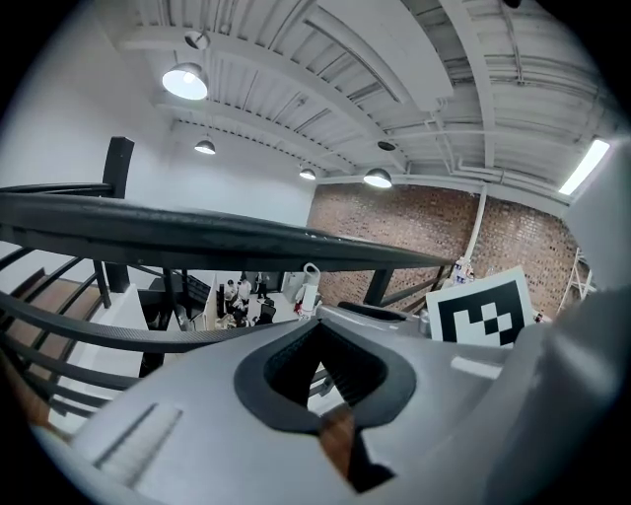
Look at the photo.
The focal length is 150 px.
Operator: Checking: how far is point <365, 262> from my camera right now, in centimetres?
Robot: Around 35.7 cm
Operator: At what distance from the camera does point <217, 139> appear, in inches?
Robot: Around 139.3 in
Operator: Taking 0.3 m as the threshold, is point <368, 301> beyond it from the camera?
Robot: Yes
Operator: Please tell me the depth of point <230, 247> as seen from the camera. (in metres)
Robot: Around 0.175 m
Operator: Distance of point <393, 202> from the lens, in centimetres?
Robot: Around 344.6 cm
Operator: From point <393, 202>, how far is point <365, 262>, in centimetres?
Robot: Around 379.0 cm
